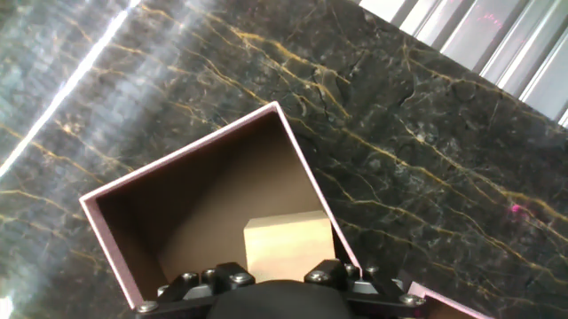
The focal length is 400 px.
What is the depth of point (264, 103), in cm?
33.7
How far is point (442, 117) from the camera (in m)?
0.335
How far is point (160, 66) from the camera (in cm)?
33.8
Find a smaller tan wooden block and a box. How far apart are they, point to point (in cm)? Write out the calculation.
Smaller tan wooden block: pixel (288, 239), depth ~ 27.3 cm
Box: pixel (170, 213), depth ~ 33.0 cm
Gap in the image plane ~ 9.7 cm
Depth gap = 33.0 - 27.3 = 5.7 cm
Straight-line distance = sqrt(gap in the image plane**2 + depth gap**2) = sqrt(9.7**2 + 5.7**2) = 11.3 cm
